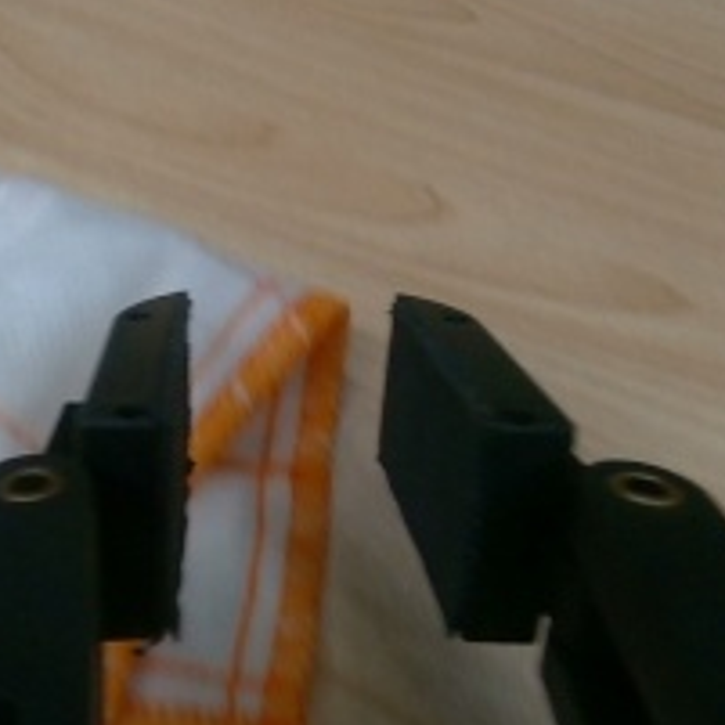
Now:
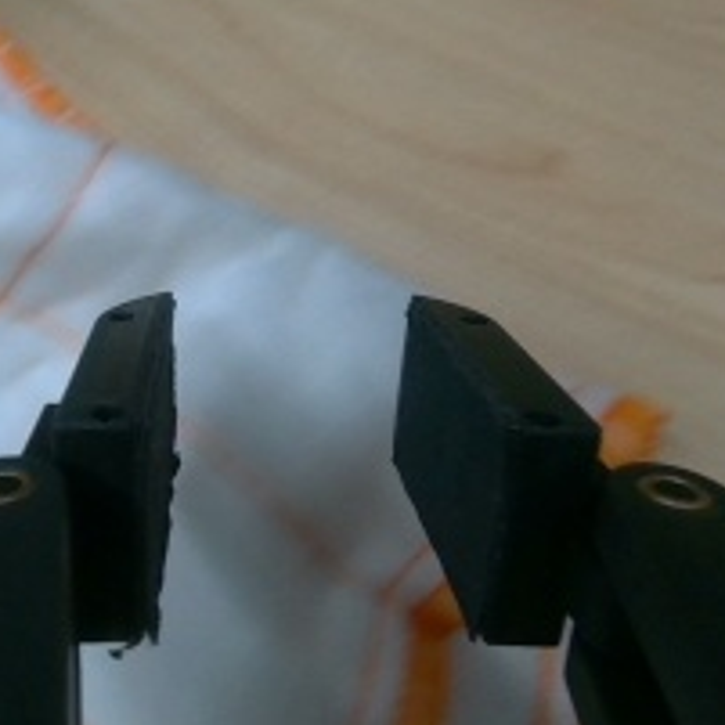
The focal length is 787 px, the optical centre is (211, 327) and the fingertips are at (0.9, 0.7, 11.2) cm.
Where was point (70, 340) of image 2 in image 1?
out of view
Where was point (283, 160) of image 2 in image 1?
[33, 147]
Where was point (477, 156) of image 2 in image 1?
[205, 135]
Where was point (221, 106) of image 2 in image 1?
out of view
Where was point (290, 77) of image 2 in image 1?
[42, 76]
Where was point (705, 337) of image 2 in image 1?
[389, 266]
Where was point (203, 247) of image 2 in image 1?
out of view
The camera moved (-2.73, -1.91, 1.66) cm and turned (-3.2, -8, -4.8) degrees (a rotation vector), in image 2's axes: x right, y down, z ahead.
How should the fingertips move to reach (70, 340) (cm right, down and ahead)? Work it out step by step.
Match in image 1: out of view, so can't triangulate
Depth ~ 14.6 cm
Right of the camera = (x - centre x) * depth / focal length = (70 - 211) * 14.6 / 787 = -2.6 cm
Down from the camera = (y - centre y) * depth / focal length = (340 - 327) * 14.6 / 787 = 0.2 cm
Offset = (right, down, depth) - fingertips = (-2.6, 0.2, 14.6) - (0.9, 0.7, 11.2) = (-3.5, -0.5, 3.4) cm
Between the fingers? no
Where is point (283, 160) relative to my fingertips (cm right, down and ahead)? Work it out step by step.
Match in image 1: (33, 147)
Lens distortion: small
With the camera's turn undone = (33, 147) rotated by (3.2, 8, 4.8) degrees = (161, 95)
Disparity in x = 161 - 283 = -122 px
Pixels from centre = 161 - 211 = -50 px
Depth = (focal length * move right - pixels from centre * move ahead) / disparity = (787 * (-2.73) - (-50) * 1.66) / (-122) = (-2148.51 - (-83)) / (-122) = -2065.51 / (-122) = 16.9 cm
Right of the camera = (x - centre x) * depth / focal length = (283 - 211) * 16.9 / 787 = 1.5 cm
Down from the camera = (y - centre y) * depth / focal length = (160 - 327) * 16.9 / 787 = -3.6 cm
Offset = (right, down, depth) - fingertips = (1.5, -3.6, 16.9) - (0.9, 0.7, 11.2) = (0.6, -4.3, 5.7) cm
Between the fingers? no
